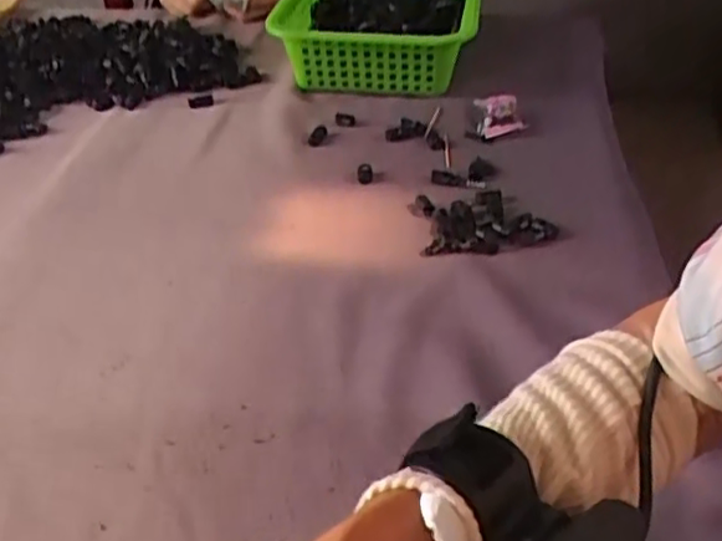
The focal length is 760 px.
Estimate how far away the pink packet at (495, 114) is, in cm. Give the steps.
Edge pixels: (476, 125), (525, 125)
Real size ≈ 5.0 cm
Apparent size = 525 - 476 = 49 px
Distance from the camera = focal length * real size / apparent size = 760 * 5.0 / 49 = 77.6 cm
